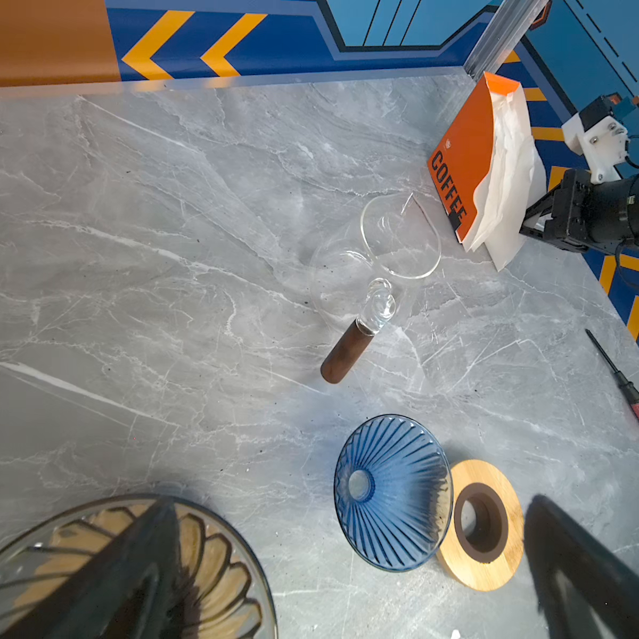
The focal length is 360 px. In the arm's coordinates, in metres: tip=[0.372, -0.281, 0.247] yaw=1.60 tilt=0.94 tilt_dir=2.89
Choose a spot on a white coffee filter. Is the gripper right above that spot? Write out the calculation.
White coffee filter: pixel (508, 182)
Spot straight below the gripper: (247, 497)
Offset right in the picture ≈ 0.247 m
Offset up in the picture ≈ 0.305 m
Picture right, in the arm's axes = (cos(yaw), sin(yaw)) = (cos(1.60), sin(1.60)) = (-0.029, 1.000)
Picture up, in the arm's axes = (-sin(yaw), cos(yaw)) = (-1.000, -0.029)
Move = offset right × picture right + offset up × picture up = 0.247 × (-0.029, 1.000) + 0.305 × (-1.000, -0.029) = (-0.312, 0.238) m
Goal = tip + move = (0.372, -0.281) + (-0.312, 0.238) = (0.060, -0.043) m
Distance to move = √((-0.312)² + 0.238²) = 0.392 m
Lined up (within 0.02 m)? 0.392 ≥ 0.02, so no
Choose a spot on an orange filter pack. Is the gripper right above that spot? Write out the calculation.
Orange filter pack: pixel (464, 160)
Spot straight below the gripper: (247, 497)
Offset right in the picture ≈ 0.209 m
Offset up in the picture ≈ 0.346 m
Picture right, in the arm's axes = (cos(yaw), sin(yaw)) = (cos(1.60), sin(1.60)) = (-0.029, 1.000)
Picture up, in the arm's axes = (-sin(yaw), cos(yaw)) = (-1.000, -0.029)
Move = offset right × picture right + offset up × picture up = 0.209 × (-0.029, 1.000) + 0.346 × (-1.000, -0.029) = (-0.352, 0.199) m
Goal = tip + move = (0.372, -0.281) + (-0.352, 0.199) = (0.020, -0.082) m
Distance to move = √((-0.352)² + 0.199²) = 0.404 m
Lined up (within 0.02 m)? 0.404 ≥ 0.02, so no
